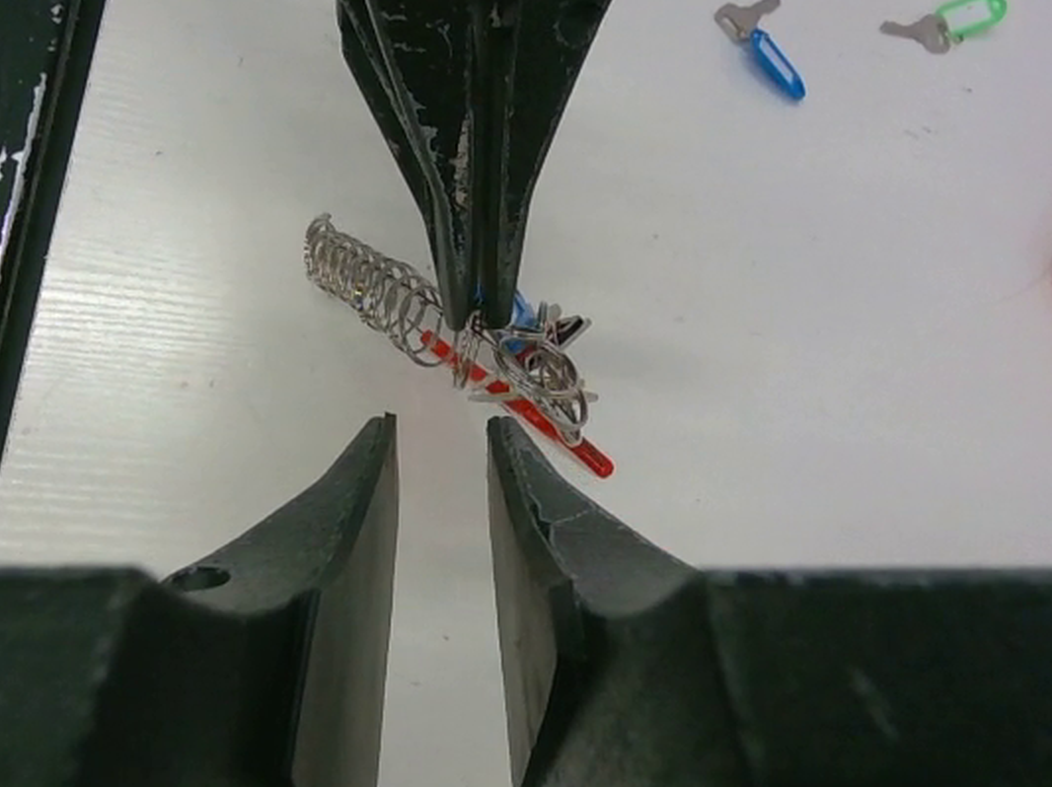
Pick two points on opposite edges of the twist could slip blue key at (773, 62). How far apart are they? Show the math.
Physical size: about 4.5 cm
Edges: (751, 34), (801, 97)
Size in pixels = sqrt((801 - 751)^2 + (97 - 34)^2) = 80 px
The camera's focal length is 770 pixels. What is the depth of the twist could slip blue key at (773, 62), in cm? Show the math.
Distance from the camera = focal length * physical size / size in pixels = 770 * 4.5 / 80 = 43.3 cm
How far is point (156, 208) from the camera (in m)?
0.31
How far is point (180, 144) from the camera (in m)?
0.32
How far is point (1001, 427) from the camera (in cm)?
41.7
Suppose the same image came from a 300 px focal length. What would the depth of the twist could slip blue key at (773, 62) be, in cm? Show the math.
Distance from the camera = focal length * physical size / size in pixels = 300 * 4.5 / 80 = 16.9 cm
